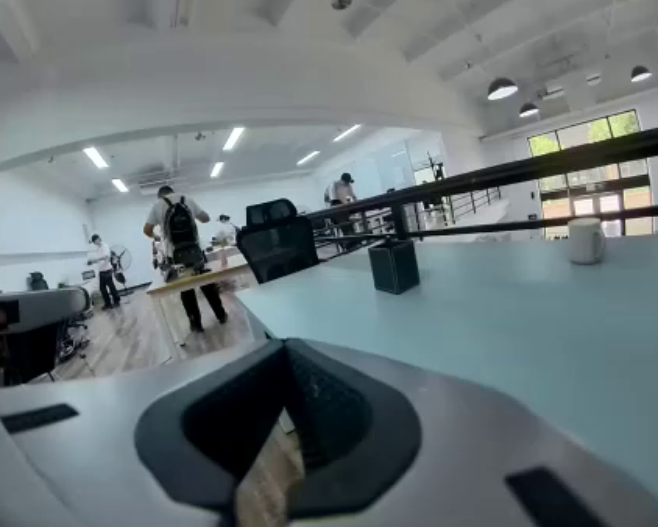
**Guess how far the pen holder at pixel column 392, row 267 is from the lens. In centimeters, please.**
Looks like 61.1 cm.

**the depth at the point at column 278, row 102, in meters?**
2.490 m or so.

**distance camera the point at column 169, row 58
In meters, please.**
1.616 m or so.

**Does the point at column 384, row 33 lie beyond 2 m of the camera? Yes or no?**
yes

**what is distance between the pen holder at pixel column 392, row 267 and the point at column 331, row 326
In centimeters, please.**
Estimated: 21.3 cm.

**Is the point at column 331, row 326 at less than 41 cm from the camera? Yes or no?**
no

